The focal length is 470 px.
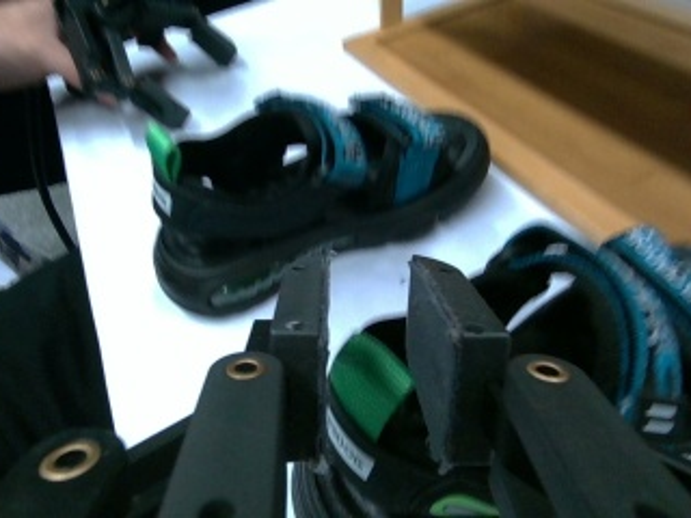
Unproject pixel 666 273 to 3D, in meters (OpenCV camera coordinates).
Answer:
(0.104, 0.005, 0.158)

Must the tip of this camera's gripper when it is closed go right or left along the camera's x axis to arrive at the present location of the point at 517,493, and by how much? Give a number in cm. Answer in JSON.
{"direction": "right", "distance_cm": 2.1}

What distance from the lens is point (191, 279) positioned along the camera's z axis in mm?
225

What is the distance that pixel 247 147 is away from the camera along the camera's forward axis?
0.800ft

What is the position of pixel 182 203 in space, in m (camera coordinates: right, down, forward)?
(-0.069, -0.023, 0.194)

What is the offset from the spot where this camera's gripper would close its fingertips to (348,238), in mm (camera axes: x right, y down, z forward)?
(-2, -17, 136)

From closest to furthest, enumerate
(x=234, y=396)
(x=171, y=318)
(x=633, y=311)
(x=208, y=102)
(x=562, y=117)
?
(x=234, y=396)
(x=633, y=311)
(x=171, y=318)
(x=562, y=117)
(x=208, y=102)

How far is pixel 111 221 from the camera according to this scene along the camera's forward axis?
0.992ft

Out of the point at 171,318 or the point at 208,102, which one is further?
the point at 208,102

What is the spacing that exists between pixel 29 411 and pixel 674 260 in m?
0.376

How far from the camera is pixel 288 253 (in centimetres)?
23.5

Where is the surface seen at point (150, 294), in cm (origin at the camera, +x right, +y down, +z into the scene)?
(-11.1, 2.0, 25.9)

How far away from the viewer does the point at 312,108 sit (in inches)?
8.20

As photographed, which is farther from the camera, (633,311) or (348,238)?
(348,238)

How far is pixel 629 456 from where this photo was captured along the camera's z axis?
0.175ft

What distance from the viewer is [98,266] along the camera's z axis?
0.907ft

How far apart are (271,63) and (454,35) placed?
0.162 meters

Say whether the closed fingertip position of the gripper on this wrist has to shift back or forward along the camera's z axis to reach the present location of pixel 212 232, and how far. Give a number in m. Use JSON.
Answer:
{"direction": "forward", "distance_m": 0.094}

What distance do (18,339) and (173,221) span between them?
22.7 cm

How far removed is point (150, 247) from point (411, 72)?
0.235m

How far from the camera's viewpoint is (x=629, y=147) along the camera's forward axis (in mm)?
287

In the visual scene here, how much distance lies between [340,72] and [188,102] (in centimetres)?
13.3

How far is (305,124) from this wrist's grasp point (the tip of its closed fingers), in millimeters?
115

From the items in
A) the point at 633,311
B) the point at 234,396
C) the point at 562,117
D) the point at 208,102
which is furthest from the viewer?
the point at 208,102

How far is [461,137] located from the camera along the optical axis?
263 mm

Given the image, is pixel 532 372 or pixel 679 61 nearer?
pixel 532 372

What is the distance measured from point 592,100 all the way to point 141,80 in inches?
12.59
